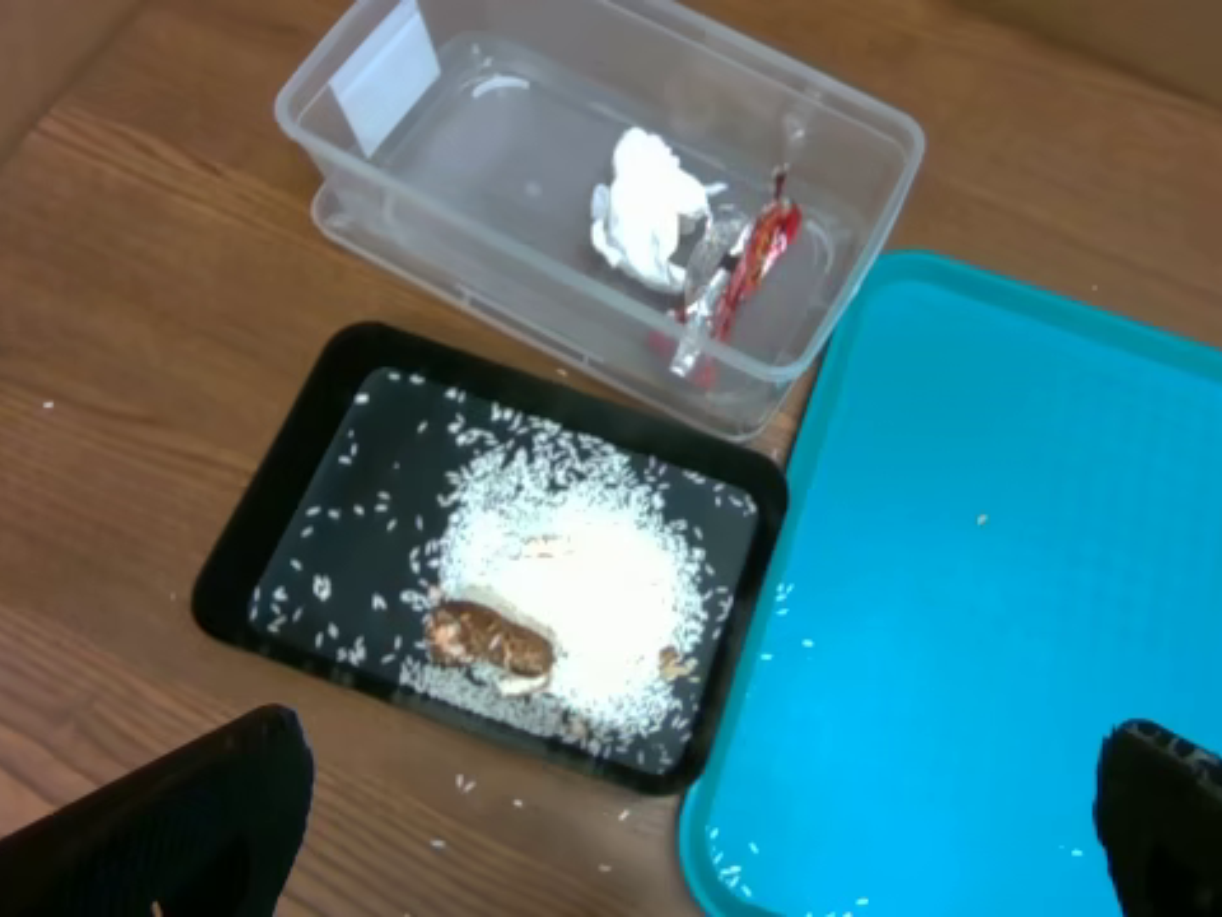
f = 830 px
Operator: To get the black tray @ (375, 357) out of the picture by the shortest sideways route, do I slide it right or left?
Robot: left
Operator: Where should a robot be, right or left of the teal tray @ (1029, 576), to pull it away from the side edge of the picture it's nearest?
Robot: left
